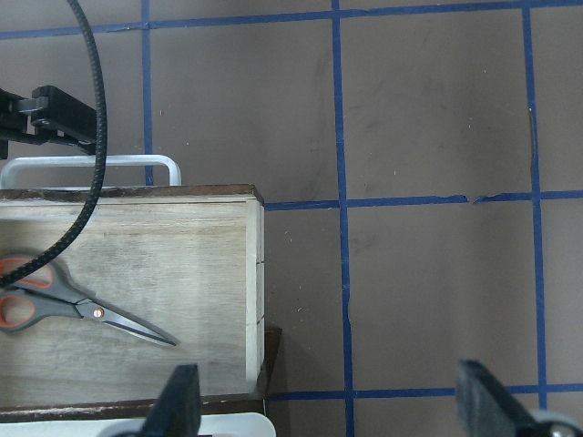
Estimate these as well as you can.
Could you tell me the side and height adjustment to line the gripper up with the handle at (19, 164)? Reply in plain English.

Approximately 27.1 centimetres to the left and 8.5 centimetres up.

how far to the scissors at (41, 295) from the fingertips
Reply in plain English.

My estimate: 36.0 centimetres.

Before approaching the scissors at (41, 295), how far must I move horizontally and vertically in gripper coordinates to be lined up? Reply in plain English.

Aligning the claw with the scissors at (41, 295) in the tool frame takes 26.0 centimetres to the left and 4.2 centimetres down.

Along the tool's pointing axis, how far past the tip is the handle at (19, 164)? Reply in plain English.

24.3 centimetres in the pointing direction.

